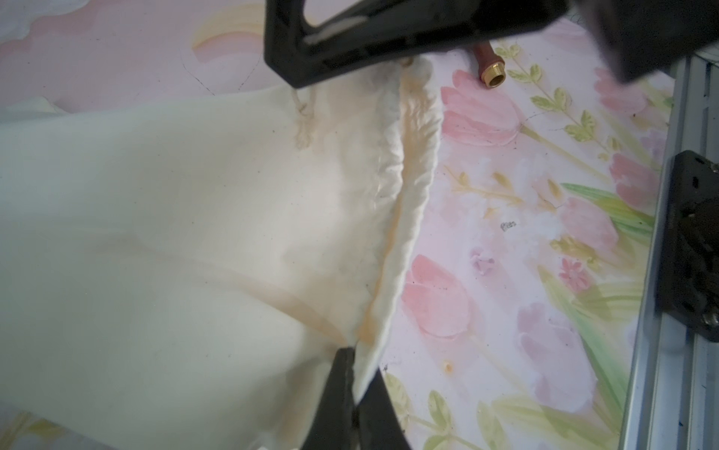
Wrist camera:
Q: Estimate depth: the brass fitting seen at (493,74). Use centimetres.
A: Approx. 28.9 centimeters
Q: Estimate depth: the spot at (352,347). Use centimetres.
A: Approx. 9.4 centimeters
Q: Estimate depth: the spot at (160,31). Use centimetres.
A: Approx. 27.5 centimeters
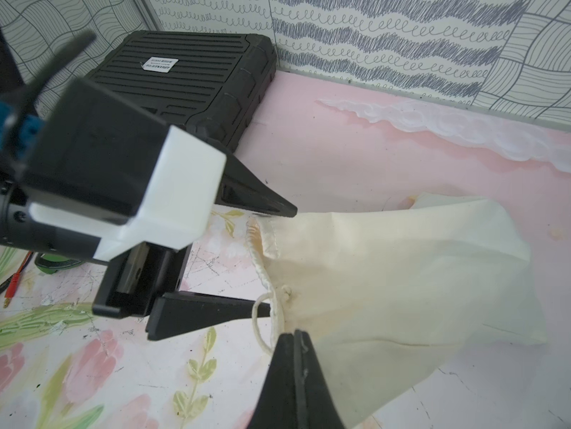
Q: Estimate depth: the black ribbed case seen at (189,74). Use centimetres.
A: Approx. 45.1 centimeters
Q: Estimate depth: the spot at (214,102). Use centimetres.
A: Approx. 39.7 centimeters
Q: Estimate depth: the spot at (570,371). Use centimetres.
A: Approx. 23.7 centimeters
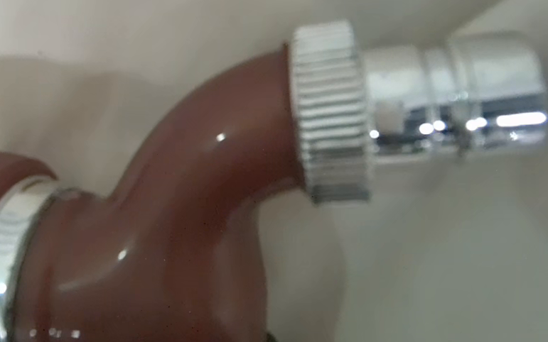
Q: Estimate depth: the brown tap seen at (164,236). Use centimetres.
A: Approx. 7.2 centimeters
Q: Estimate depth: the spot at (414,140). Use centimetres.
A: Approx. 7.4 centimeters
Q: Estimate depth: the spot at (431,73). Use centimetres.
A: Approx. 7.4 centimeters
